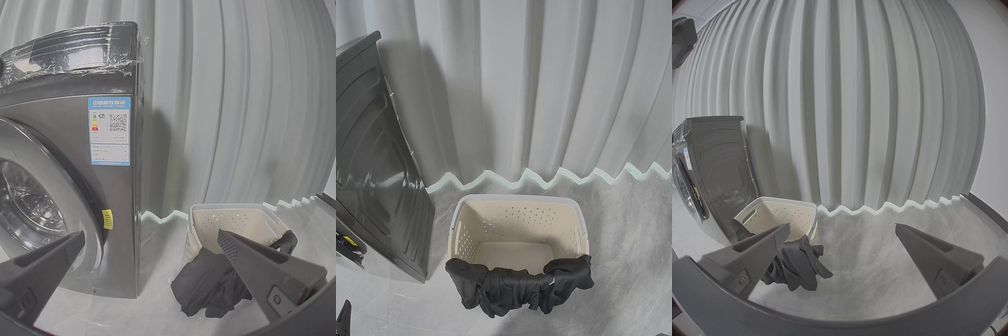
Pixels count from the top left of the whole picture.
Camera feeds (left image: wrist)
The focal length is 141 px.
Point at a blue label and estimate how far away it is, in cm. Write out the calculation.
Position in the image: (109, 130)
Endpoints: (109, 97), (109, 165)
Size in pixels = 165 - 97 = 68 px
Real size: about 11.0 cm
Distance from the camera = focal length * real size / size in pixels = 141 * 11.0 / 68 = 22.8 cm
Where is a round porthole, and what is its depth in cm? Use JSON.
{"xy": [23, 203], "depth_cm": 38.3}
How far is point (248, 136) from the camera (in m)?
0.811
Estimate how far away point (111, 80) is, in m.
0.189
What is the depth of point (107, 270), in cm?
34.7
